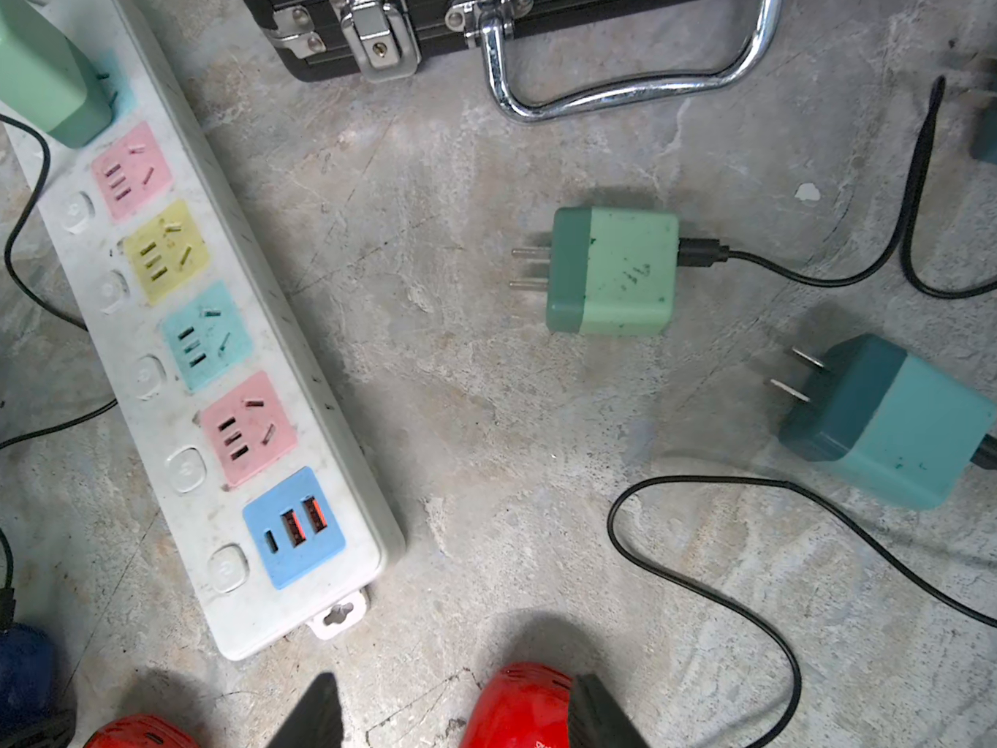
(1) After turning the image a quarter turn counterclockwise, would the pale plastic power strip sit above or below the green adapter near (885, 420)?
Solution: below
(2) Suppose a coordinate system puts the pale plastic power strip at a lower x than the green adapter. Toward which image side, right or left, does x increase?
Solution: right
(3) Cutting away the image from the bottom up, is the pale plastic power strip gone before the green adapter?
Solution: yes
